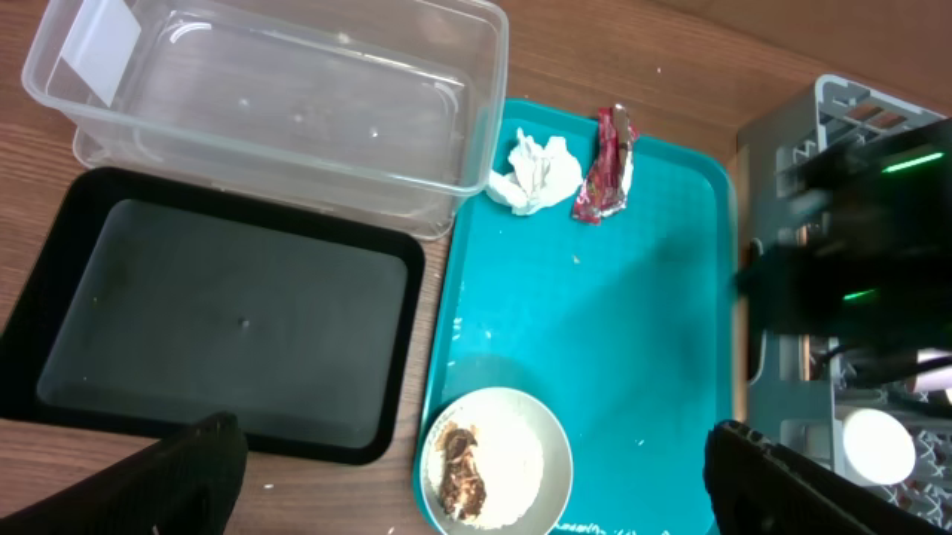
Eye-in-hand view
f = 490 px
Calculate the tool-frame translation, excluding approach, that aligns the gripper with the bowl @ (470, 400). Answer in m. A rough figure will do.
In the gripper frame, pointing the fingers straight at the bowl @ (470, 400) calls for a shift of 0.01 metres to the left and 0.21 metres down.
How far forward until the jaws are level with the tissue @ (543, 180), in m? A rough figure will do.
About 0.38 metres along the axis.
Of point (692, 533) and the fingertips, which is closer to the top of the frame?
The fingertips are nearer the top of the frame than point (692, 533).
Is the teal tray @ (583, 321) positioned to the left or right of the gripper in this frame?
That's right.
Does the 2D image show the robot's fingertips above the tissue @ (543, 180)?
No.
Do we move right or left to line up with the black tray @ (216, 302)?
Left for the black tray @ (216, 302).
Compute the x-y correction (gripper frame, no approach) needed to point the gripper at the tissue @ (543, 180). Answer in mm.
Aligning the claw with the tissue @ (543, 180) in the tool frame takes 62 millimetres to the right and 54 millimetres down.
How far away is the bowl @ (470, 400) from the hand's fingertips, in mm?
Close to 322 millimetres.
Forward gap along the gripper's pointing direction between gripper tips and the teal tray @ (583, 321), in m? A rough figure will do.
Around 0.32 metres to go.
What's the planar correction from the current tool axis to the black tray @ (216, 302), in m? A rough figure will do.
Move 0.21 metres to the left and 0.12 metres down.
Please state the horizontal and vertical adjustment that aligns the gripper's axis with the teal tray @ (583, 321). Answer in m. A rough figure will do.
The alignment correction needed for the teal tray @ (583, 321) in the gripper's frame is 0.10 metres to the right and 0.18 metres down.
